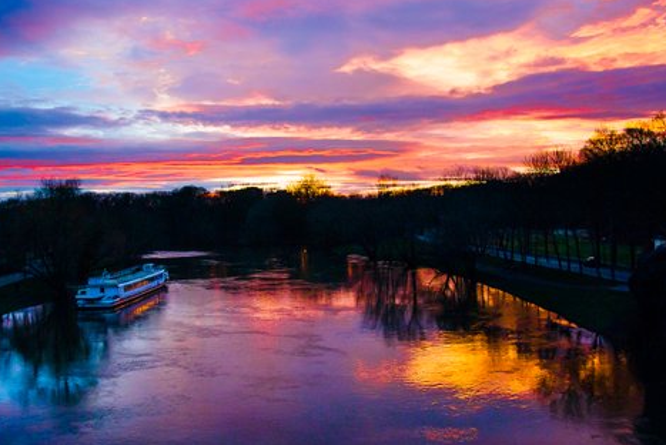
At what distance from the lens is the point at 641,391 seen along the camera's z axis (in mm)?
23533

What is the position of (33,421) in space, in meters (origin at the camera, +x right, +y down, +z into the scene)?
(-9.04, 6.02, 19.65)

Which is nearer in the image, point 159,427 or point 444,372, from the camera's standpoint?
point 159,427

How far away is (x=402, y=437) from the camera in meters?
18.5

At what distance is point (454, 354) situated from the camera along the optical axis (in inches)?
1145

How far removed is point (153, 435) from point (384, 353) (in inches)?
511

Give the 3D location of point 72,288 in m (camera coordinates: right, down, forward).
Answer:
(-21.31, 5.44, 53.14)

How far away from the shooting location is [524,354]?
29.4 m

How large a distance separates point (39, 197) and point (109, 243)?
334 inches

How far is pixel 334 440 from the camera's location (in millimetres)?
18266

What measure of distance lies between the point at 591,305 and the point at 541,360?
12.4m

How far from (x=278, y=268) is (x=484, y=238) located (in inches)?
860

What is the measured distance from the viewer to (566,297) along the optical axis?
1684 inches

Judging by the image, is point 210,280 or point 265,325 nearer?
point 265,325

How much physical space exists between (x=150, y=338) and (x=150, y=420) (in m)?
13.8

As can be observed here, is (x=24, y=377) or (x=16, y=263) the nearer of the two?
(x=24, y=377)

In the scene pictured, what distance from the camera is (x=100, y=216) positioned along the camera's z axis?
68378 mm

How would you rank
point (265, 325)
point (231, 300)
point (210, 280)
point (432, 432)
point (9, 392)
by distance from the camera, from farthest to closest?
point (210, 280) → point (231, 300) → point (265, 325) → point (9, 392) → point (432, 432)

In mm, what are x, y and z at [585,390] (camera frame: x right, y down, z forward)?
(8604, 5735, 23667)

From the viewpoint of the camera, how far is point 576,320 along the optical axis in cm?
3740

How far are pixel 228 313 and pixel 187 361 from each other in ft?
42.2

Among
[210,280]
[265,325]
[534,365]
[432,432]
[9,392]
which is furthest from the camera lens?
[210,280]

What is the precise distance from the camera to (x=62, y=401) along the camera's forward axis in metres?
21.8
